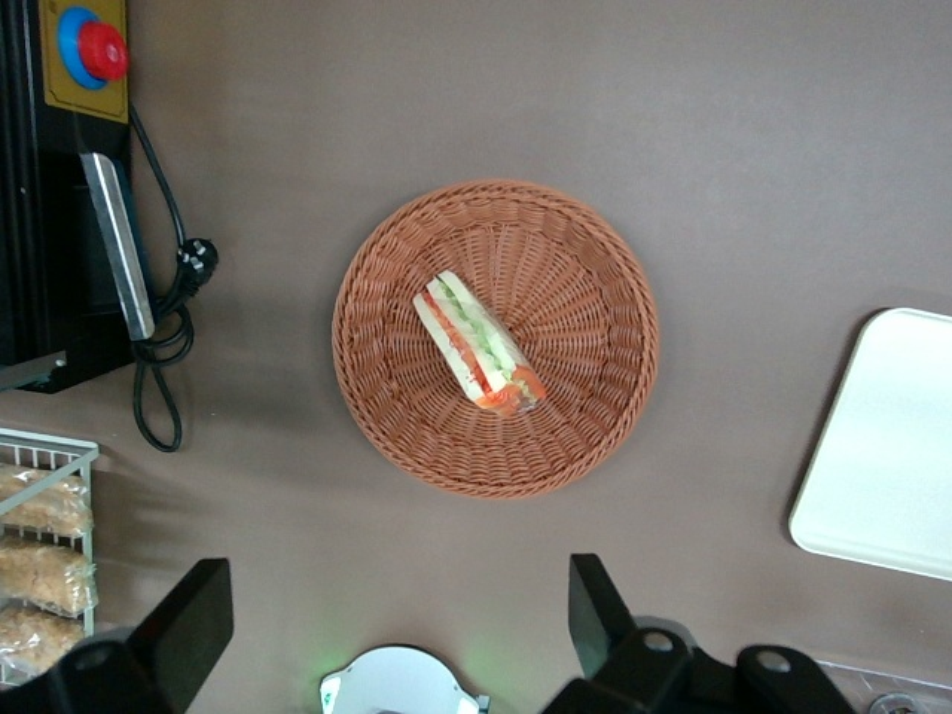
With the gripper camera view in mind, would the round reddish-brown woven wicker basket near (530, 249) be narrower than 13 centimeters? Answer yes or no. no
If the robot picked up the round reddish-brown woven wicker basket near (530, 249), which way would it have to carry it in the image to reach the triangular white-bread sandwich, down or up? down
